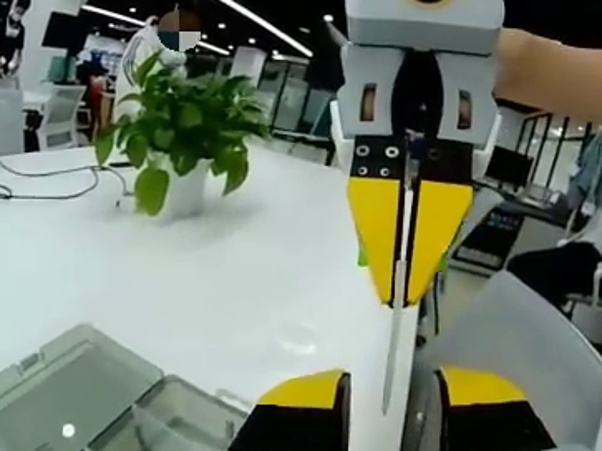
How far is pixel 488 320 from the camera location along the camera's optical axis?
313 millimetres

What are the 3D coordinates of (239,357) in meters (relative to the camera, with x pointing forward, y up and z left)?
(0.354, -0.139, 0.071)

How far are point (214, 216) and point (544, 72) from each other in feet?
2.18

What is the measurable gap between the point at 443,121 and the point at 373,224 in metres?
0.06

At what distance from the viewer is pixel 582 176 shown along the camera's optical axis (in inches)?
80.01

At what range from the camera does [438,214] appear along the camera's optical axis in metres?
0.12

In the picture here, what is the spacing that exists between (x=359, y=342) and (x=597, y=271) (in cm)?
166.2

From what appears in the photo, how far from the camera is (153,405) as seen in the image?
22.7cm

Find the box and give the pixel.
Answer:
(100, 421)

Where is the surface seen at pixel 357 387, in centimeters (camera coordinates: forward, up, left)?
(33.8, -17.1, -5.2)

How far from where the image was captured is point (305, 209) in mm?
948

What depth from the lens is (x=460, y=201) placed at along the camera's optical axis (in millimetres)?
117

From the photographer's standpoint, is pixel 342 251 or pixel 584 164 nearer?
pixel 342 251

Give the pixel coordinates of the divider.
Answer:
(390, 360)

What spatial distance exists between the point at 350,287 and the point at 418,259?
458 mm

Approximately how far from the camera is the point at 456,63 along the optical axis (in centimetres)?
14.5

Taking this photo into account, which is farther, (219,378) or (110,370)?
(219,378)

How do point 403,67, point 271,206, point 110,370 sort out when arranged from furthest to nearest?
point 271,206 > point 110,370 > point 403,67

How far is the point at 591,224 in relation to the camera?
5.868 ft
